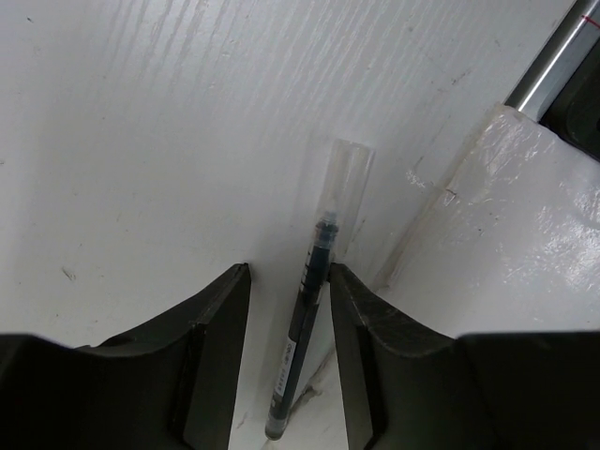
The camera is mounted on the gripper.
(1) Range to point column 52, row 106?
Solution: 12.7 centimeters
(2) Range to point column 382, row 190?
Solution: 13.7 centimeters
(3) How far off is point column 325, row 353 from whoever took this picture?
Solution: 16.3 centimeters
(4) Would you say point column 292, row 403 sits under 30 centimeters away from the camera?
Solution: yes
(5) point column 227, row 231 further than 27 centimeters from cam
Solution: no
